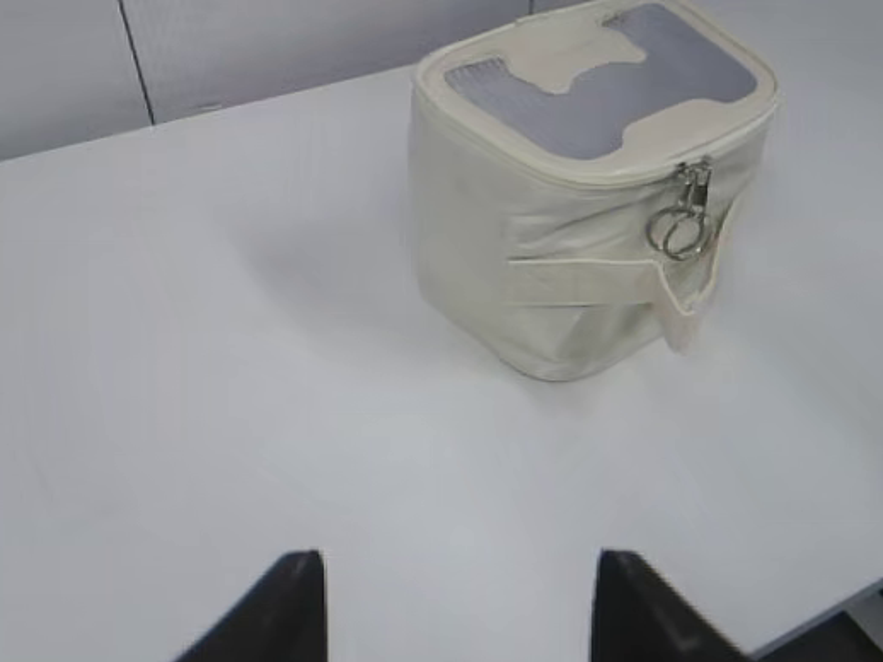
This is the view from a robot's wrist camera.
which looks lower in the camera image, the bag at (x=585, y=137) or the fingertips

the fingertips

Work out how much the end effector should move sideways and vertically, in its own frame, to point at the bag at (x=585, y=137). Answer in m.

0.067 to the right / 0.037 up

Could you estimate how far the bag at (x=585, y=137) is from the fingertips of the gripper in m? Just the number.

0.335

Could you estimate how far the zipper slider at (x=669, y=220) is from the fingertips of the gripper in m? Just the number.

0.342

